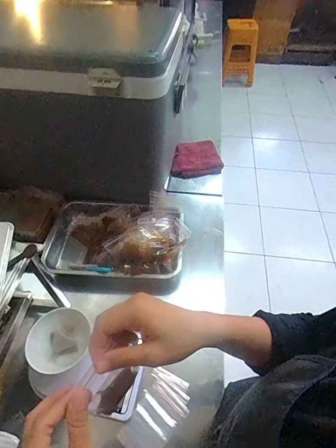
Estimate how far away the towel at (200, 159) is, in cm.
88.8
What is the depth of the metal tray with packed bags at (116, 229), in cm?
67.0
